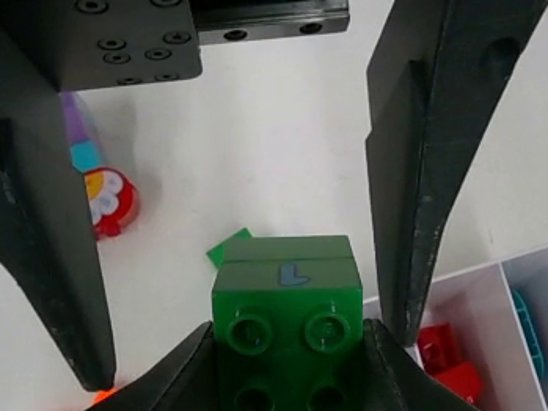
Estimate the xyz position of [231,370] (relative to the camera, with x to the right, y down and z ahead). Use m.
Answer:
(-0.009, 0.035, 0.131)

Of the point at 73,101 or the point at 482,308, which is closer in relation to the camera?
the point at 482,308

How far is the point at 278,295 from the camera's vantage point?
0.419 ft

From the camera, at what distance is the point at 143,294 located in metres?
0.428

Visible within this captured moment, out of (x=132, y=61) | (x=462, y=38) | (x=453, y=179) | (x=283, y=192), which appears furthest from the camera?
(x=283, y=192)

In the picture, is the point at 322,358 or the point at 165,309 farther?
the point at 165,309

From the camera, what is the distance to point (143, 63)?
0.160 meters

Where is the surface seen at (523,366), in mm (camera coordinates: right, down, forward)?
(128, 82, 304)

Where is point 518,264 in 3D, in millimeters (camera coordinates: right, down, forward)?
(134, 32, 330)

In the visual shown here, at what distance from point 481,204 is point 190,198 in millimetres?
211

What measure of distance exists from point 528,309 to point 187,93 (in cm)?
29.1

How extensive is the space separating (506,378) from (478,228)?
13.9cm

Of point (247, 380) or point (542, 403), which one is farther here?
point (542, 403)

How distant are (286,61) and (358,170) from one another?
105 millimetres

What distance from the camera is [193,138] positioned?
46.9cm

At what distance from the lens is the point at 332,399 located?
5.14 inches

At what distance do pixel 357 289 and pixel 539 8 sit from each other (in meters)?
0.062

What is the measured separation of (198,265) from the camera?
0.435 m

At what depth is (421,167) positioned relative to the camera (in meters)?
0.125

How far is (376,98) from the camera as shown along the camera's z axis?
0.153 m

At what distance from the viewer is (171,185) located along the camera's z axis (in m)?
0.456

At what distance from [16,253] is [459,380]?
0.947ft

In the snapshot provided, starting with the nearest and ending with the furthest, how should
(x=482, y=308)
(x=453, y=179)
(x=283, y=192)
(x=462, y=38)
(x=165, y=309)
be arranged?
(x=462, y=38) → (x=453, y=179) → (x=482, y=308) → (x=165, y=309) → (x=283, y=192)
